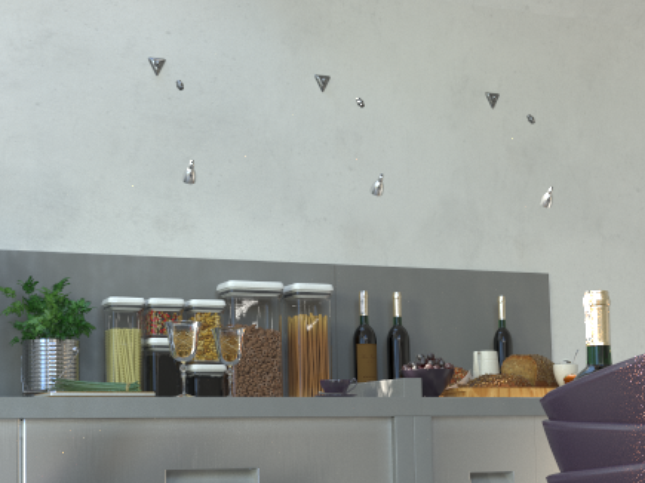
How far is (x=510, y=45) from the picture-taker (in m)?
4.36

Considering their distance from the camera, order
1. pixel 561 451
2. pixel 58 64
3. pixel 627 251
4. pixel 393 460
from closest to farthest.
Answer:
pixel 561 451 → pixel 393 460 → pixel 58 64 → pixel 627 251

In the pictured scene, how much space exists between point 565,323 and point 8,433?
201 cm

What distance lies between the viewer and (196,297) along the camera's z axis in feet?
12.5

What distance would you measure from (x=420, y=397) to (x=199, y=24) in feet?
4.40

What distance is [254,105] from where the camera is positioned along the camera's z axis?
397 cm

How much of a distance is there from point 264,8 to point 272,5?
1.1 inches

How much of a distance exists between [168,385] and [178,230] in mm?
491

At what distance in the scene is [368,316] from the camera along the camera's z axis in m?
4.00

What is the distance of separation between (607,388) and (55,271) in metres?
3.00

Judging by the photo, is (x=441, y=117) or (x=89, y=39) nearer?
(x=89, y=39)

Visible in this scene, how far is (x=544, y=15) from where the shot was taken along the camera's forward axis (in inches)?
175

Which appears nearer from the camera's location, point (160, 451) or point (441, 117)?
point (160, 451)

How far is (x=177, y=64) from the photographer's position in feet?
12.8

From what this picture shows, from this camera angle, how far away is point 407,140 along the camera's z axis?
13.6 ft

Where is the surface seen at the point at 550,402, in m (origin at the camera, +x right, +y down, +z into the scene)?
(0.15, 0.11, 0.86)

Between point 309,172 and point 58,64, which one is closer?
point 58,64

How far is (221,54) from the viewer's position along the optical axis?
13.0ft

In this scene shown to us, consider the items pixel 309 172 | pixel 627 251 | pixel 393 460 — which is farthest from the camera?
pixel 627 251

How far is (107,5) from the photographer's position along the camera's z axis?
3.84m

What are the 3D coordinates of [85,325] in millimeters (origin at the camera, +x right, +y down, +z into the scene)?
(-640, 226, 3471)

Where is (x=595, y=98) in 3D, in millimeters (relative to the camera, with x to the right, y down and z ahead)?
(934, -485, 4464)

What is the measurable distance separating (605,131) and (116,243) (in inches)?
69.5
